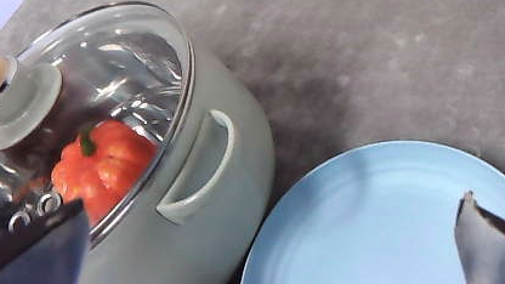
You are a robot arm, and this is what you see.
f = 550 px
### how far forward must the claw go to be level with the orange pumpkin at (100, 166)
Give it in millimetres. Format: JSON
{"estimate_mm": 242}

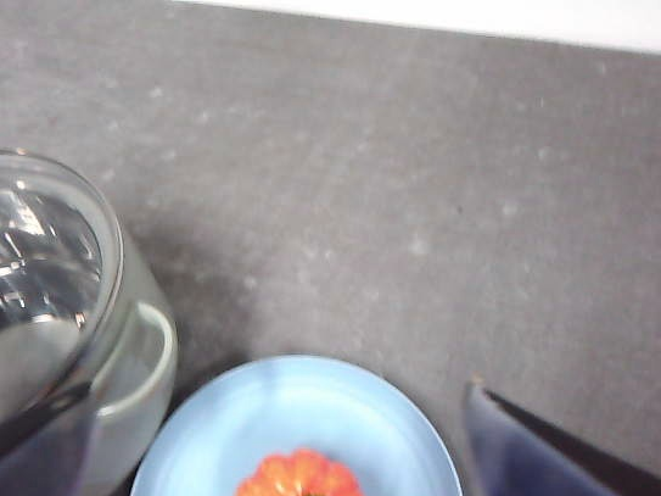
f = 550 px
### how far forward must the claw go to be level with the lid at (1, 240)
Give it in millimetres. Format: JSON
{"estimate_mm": 267}

